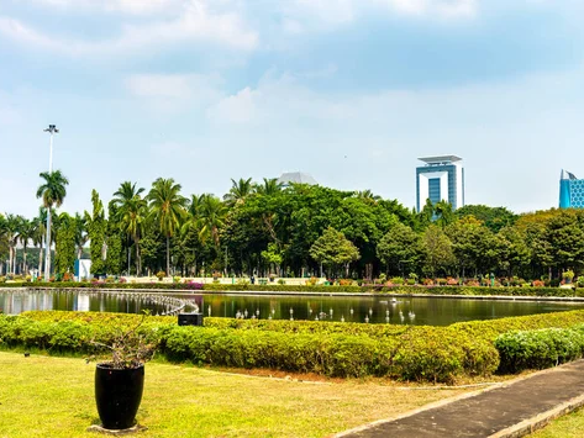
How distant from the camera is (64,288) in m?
64.6

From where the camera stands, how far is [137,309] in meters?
37.9

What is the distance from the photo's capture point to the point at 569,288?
48.5 m

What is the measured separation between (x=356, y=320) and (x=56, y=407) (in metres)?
21.6

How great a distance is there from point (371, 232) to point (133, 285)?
99.1ft

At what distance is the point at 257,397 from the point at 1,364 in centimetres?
693

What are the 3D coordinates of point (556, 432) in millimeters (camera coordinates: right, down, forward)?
(3582, 2895, 7405)

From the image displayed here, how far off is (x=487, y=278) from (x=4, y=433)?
7313cm

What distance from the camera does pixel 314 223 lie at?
70392 millimetres

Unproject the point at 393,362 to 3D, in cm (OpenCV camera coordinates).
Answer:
(206, 291, 1115)

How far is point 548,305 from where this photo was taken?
39609mm

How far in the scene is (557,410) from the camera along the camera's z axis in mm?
8151

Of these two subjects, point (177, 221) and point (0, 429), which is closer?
point (0, 429)

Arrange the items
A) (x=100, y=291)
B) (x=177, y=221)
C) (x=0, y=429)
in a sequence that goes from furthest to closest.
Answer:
(x=177, y=221)
(x=100, y=291)
(x=0, y=429)

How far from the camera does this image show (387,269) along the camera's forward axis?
75.5 m

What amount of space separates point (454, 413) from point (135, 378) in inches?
177

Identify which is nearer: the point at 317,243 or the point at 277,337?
the point at 277,337

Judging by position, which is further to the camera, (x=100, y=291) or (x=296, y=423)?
(x=100, y=291)

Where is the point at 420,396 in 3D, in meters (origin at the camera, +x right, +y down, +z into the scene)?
(2.26, 3.13, 9.68)

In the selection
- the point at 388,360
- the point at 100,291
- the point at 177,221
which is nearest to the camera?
the point at 388,360

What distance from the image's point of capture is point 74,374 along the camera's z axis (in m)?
11.7

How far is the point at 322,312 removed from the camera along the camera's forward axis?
32.7 m

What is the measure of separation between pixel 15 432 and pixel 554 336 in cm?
1101
